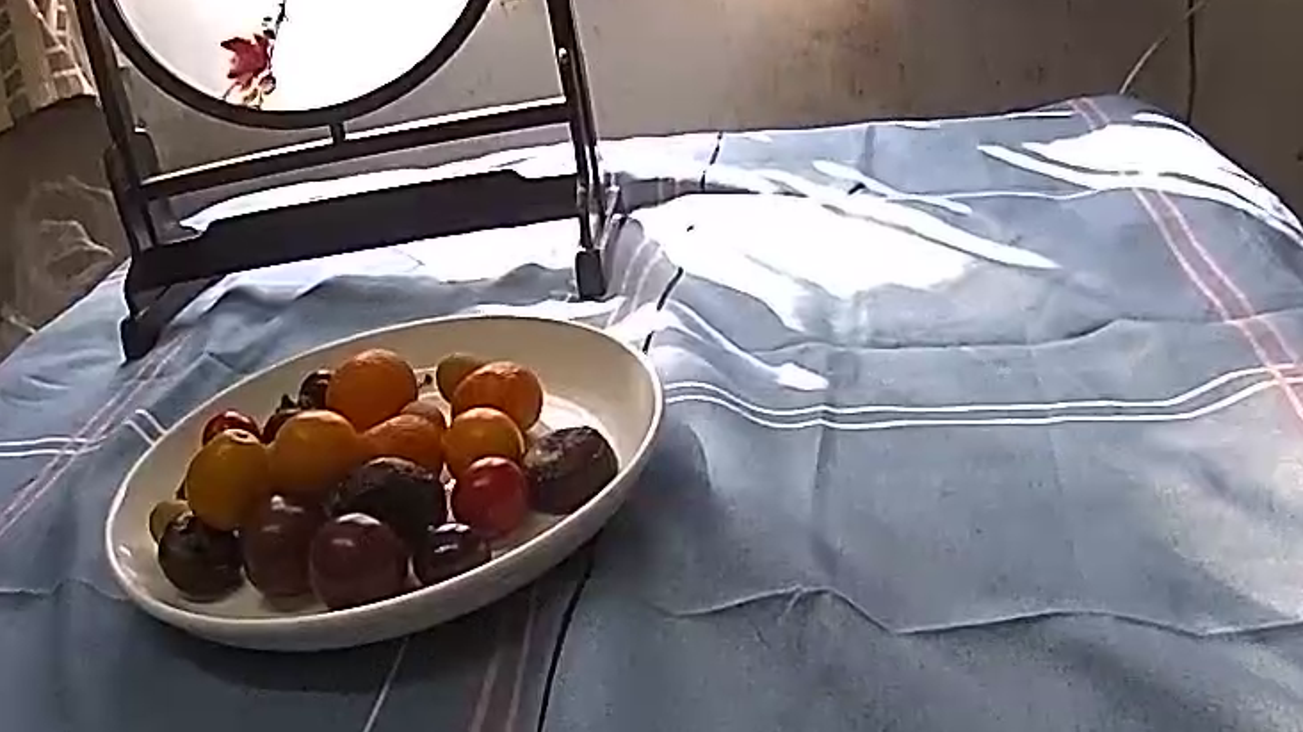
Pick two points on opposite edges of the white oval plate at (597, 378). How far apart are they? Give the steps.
Physical span ≈ 25.3 cm
Opposite edges: (119, 580), (657, 384)
Span in the image = √((657 − 119)² + (580 − 384)²) = 573 px
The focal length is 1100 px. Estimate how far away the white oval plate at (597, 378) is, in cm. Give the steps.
Distance = focal length × physical span ÷ span in the image = 1100 × 25.3 ÷ 573 = 48.6 cm
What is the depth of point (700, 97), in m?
1.364
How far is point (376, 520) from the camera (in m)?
0.406
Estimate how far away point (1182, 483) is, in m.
0.402
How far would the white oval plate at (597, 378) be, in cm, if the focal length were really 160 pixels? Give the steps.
Distance = focal length × physical span ÷ span in the image = 160 × 25.3 ÷ 573 = 7.1 cm
